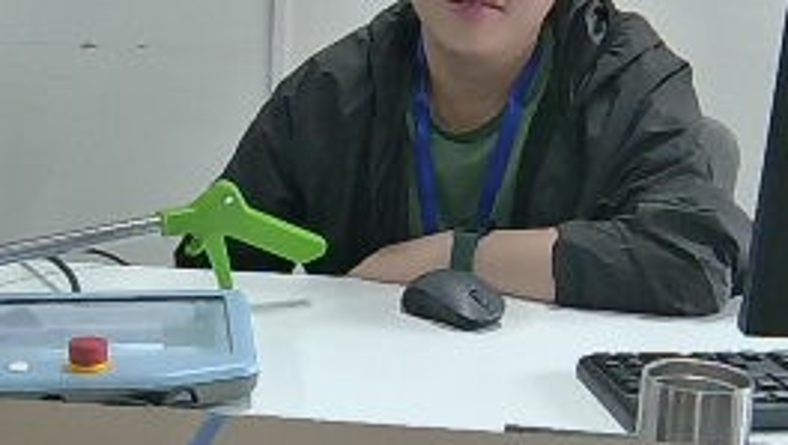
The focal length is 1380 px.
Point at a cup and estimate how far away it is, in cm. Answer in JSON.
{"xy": [699, 401], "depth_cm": 71.5}
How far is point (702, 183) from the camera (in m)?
1.298
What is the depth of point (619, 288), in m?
1.269
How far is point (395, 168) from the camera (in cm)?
139.2
